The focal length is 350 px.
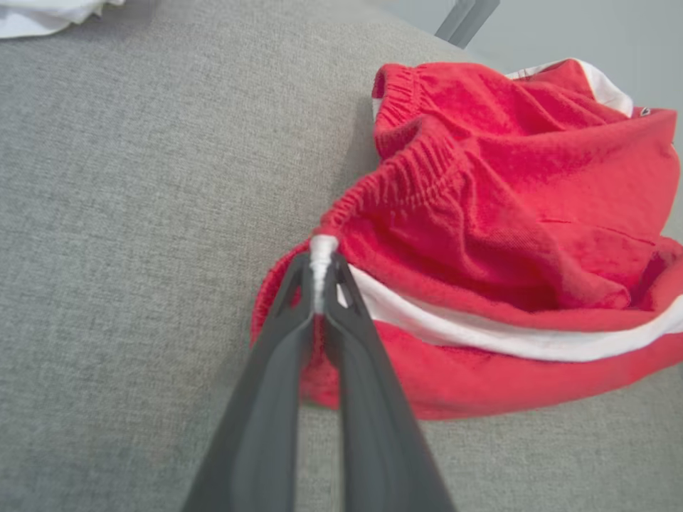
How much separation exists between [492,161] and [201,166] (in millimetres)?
135

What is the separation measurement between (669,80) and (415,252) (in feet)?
2.850

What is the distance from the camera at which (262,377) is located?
0.219 feet

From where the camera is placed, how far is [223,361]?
11.4cm

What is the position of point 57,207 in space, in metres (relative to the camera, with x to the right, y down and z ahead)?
(-0.096, -0.016, 0.107)

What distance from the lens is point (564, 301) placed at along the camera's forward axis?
15.9cm

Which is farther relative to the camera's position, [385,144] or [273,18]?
[273,18]

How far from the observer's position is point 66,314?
98 millimetres

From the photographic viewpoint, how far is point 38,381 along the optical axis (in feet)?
0.294

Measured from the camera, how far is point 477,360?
0.483ft

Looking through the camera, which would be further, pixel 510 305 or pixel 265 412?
pixel 510 305

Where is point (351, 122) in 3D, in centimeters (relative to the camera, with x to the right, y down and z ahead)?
(0.6, -7.3, 18.8)

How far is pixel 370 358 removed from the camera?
0.074 metres

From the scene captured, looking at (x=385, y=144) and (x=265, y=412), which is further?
(x=385, y=144)

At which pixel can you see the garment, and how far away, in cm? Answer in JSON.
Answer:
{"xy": [515, 234], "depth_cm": 14.6}

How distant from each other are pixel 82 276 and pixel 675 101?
102.9 cm

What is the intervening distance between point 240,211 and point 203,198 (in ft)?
0.051

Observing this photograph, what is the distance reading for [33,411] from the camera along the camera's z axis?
87 millimetres
